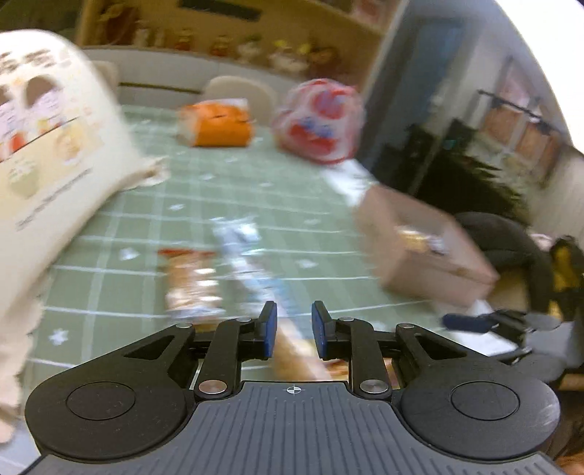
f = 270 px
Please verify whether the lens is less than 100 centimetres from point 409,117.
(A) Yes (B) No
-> (B)
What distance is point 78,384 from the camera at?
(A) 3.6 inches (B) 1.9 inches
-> (B)
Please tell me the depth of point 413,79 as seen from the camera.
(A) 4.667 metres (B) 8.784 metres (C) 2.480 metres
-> (C)
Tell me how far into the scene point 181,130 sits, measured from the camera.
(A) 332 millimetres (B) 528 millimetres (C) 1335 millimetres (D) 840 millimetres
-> (B)
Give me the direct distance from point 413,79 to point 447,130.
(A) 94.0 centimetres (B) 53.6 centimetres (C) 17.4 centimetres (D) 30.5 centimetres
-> (A)
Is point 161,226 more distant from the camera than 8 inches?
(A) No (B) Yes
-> (B)
